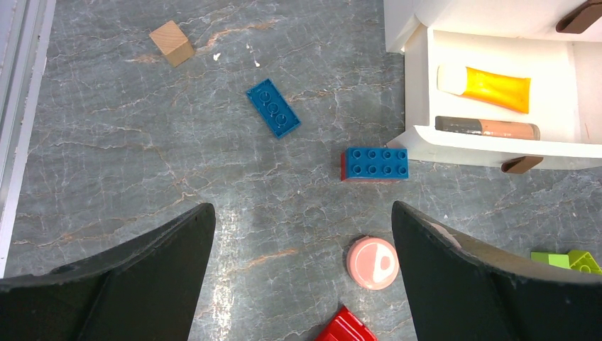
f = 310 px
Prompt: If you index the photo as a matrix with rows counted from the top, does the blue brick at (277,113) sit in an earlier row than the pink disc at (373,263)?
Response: Yes.

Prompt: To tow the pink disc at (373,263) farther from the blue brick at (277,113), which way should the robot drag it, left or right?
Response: Right.

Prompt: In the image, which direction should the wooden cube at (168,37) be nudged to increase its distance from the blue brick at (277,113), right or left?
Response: Left.

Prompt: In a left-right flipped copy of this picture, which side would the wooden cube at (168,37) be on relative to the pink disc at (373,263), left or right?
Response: Right.

